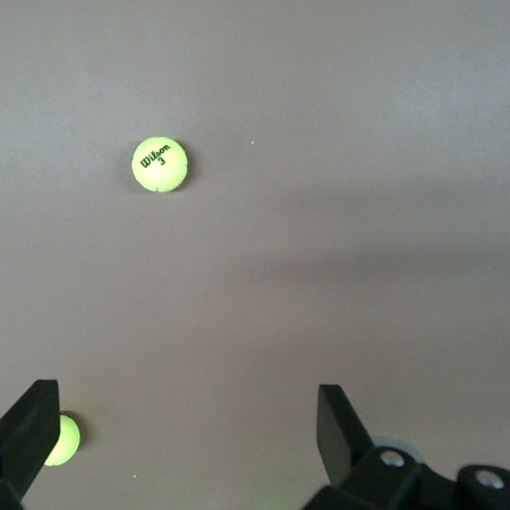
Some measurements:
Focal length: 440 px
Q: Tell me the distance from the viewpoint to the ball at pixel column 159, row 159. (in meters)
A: 0.53 m
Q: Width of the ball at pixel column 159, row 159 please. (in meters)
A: 0.07 m
